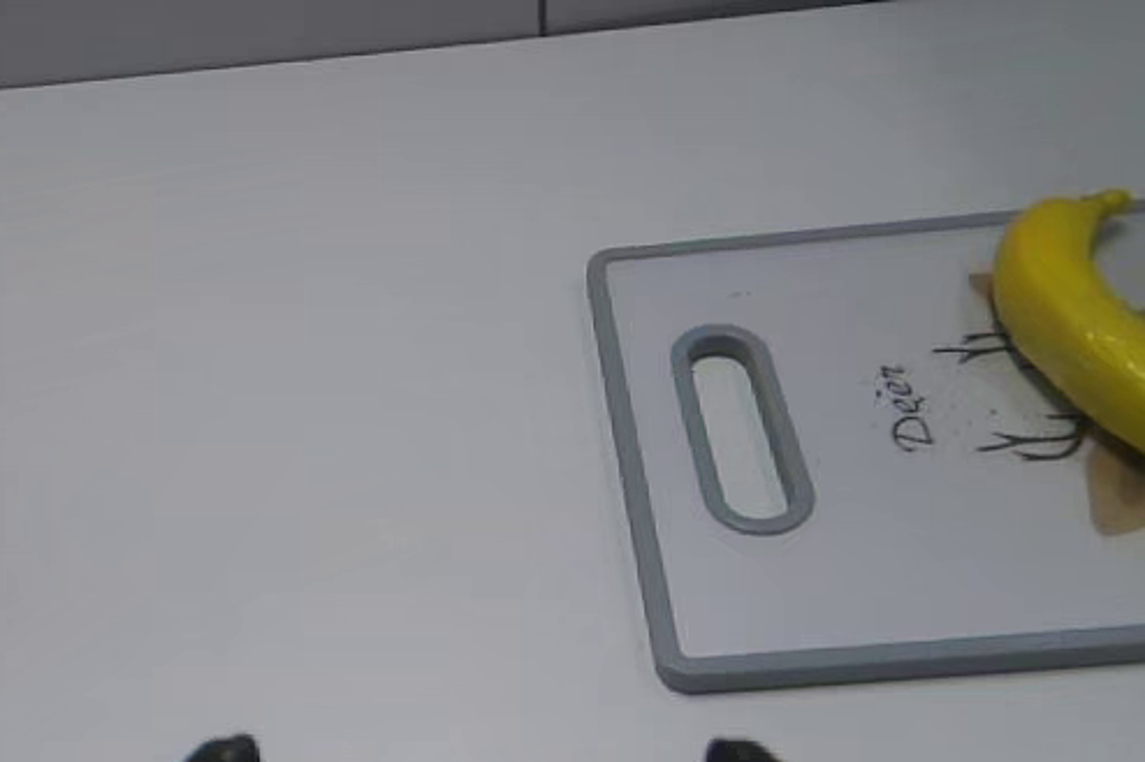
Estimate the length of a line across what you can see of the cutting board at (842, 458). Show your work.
Real span ≈ 17.4 cm
Endpoints: (623, 479), (1096, 435)
Span in pixels = √((1096 - 623)² + (479 - 435)²) = 475 px
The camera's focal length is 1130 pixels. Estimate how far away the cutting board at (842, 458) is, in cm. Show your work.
Depth = focal length × real span / span in pixels = 1130 × 17.4 / 475 = 41.4 cm
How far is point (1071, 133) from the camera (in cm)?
55.0
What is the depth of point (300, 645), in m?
0.400
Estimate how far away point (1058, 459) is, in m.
0.418
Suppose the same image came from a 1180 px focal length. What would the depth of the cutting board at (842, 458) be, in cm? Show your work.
Depth = focal length × real span / span in pixels = 1180 × 17.4 / 475 = 43.2 cm
